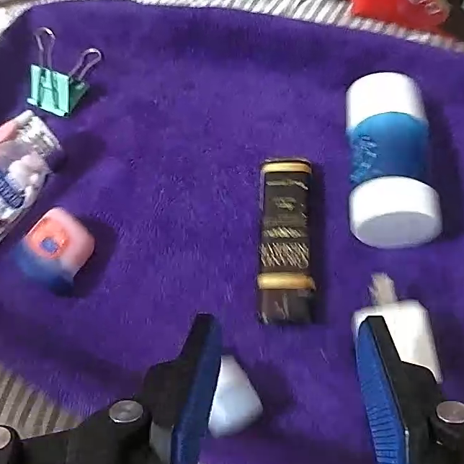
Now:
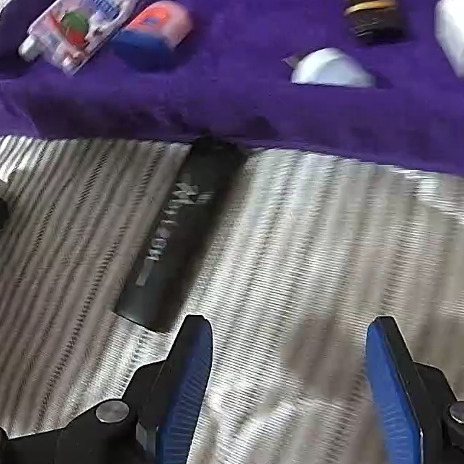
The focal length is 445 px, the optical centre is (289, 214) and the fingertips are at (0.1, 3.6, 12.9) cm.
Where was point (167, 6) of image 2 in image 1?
[68, 223]
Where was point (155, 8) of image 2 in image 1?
[55, 222]
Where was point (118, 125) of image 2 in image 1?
[5, 352]
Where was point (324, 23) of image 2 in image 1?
[233, 280]
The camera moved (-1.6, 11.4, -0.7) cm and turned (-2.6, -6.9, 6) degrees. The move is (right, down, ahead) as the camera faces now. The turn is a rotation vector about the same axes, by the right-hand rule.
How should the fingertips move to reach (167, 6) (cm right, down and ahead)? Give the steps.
Match in image 1: (68, 223)
Lens distortion: too large to triangulate
Depth ≈ 20.7 cm
Right of the camera ≈ -6.3 cm
Down from the camera ≈ -10.8 cm
From the fingertips = (right, down, depth) − fingertips = (-6.3, -10.8, 20.7) − (0.1, 3.6, 12.9) = (-6.4, -14.4, 7.8) cm
Is that point where the fingertips would close? no
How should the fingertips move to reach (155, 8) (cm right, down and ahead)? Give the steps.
Match in image 1: (55, 222)
Lens distortion: too large to triangulate
Depth ≈ 20.8 cm
Right of the camera ≈ -7.0 cm
Down from the camera ≈ -10.8 cm
From the fingertips = (right, down, depth) − fingertips = (-7.0, -10.8, 20.8) − (0.1, 3.6, 12.9) = (-7.1, -14.4, 7.9) cm
Is that point where the fingertips would close? no
